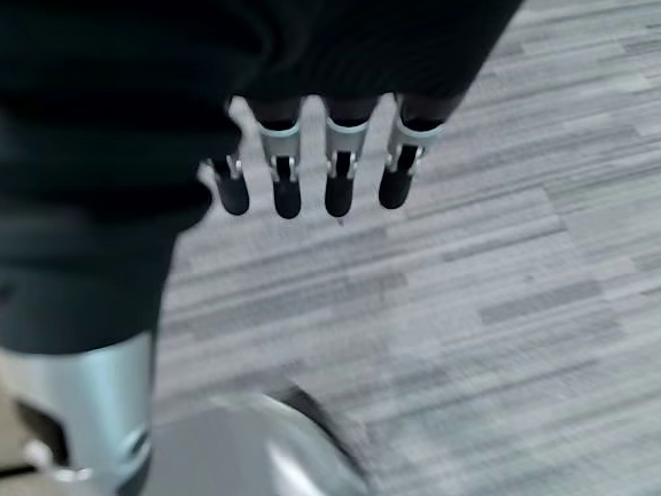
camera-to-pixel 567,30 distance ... 0.806 m
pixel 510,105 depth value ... 0.727 m
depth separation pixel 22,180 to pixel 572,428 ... 0.458 m
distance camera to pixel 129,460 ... 0.068 m
